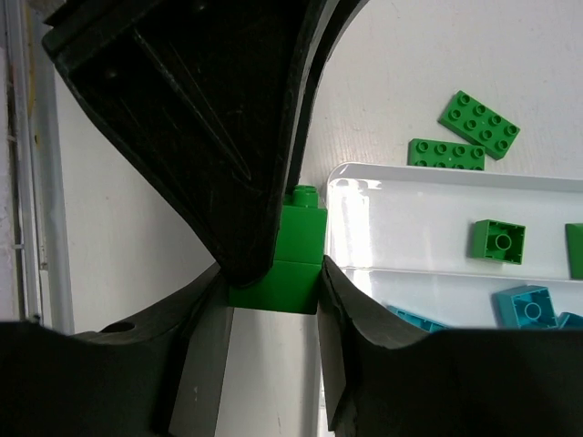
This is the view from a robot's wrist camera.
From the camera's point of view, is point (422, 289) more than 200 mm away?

Yes.

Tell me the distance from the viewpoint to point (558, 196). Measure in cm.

31 cm.

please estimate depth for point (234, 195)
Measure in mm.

104 mm.

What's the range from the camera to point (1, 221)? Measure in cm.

29 cm.

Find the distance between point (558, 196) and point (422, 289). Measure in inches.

6 in.

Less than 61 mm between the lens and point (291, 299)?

No.

